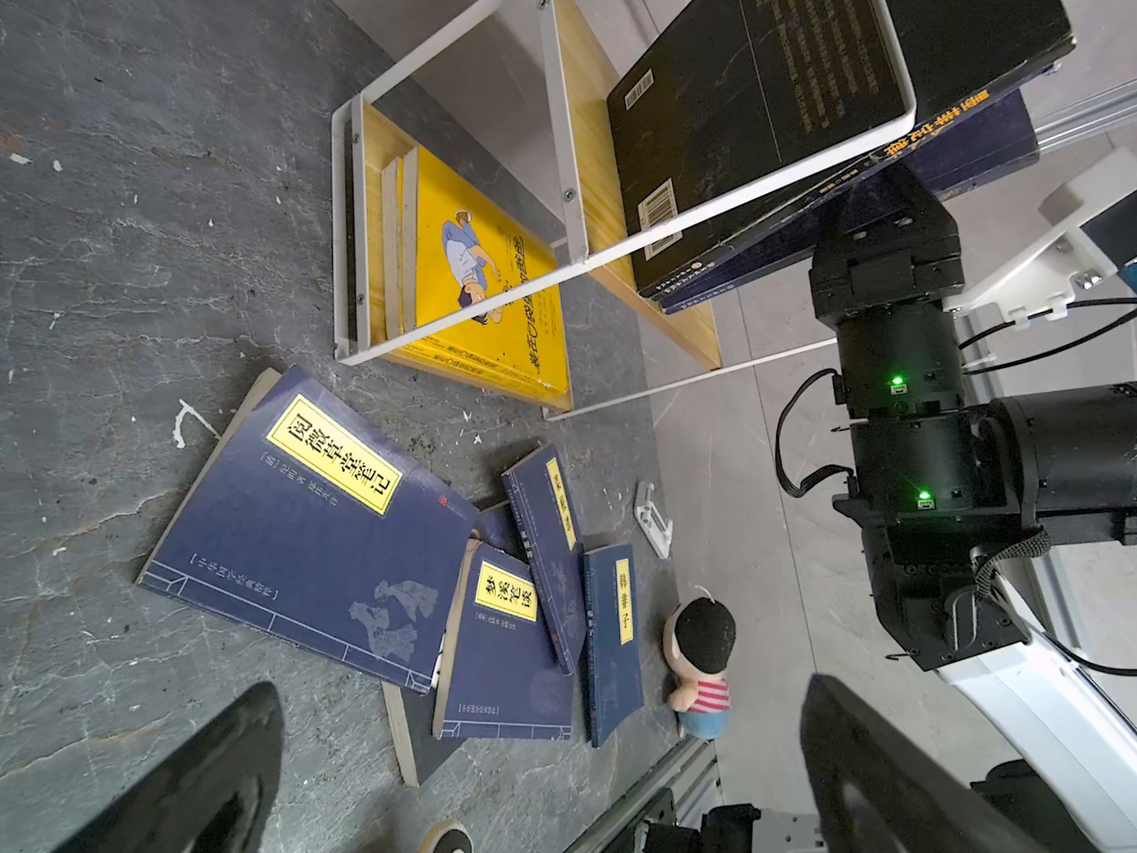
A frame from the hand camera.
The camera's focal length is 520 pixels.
What distance is the black book at x=979, y=23 from the camera at? Report lengths in centimetres. Number only.
21.2
What distance is the navy book at x=314, y=540 from the camera at? Report lengths in centimetres. Number only.
32.1
How long is the navy book at x=314, y=540 in actual size? Report lengths in centimetres. Number only.
18.3
Measure how far the black book at x=979, y=23 and the navy book at x=314, y=540 are from each other. Report lengths in centimetres. Number only.
40.1
